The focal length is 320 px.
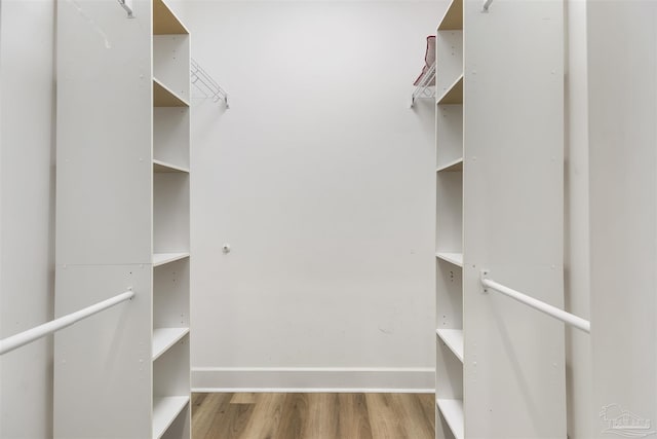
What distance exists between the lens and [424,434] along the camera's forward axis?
5.70ft

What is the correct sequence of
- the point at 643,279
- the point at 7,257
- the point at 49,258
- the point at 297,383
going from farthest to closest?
1. the point at 297,383
2. the point at 49,258
3. the point at 7,257
4. the point at 643,279

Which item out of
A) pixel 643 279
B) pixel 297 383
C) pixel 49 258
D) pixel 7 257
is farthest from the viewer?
pixel 297 383

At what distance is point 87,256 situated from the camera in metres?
1.25

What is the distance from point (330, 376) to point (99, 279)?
152cm

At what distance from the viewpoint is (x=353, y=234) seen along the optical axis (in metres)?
2.21

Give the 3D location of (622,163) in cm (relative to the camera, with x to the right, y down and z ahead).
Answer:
(58, -11, 64)

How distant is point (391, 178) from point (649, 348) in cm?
168

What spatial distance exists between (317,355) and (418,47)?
220 cm

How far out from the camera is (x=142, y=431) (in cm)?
124

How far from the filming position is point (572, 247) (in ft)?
3.95

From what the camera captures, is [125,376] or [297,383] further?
[297,383]

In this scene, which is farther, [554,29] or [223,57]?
[223,57]

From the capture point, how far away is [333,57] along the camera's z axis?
2.21m

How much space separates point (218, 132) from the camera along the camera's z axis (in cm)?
221

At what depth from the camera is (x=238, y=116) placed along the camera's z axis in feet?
7.26

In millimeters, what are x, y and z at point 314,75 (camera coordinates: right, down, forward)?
(-95, -985, 2213)

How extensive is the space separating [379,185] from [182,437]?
1.80 m

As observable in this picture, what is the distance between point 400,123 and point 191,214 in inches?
61.7

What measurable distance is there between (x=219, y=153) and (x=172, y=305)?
1055 mm

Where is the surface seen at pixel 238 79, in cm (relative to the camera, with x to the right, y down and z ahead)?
(-62, -96, 221)

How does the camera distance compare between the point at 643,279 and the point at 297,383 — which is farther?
the point at 297,383

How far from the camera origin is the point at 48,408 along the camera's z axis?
4.05ft
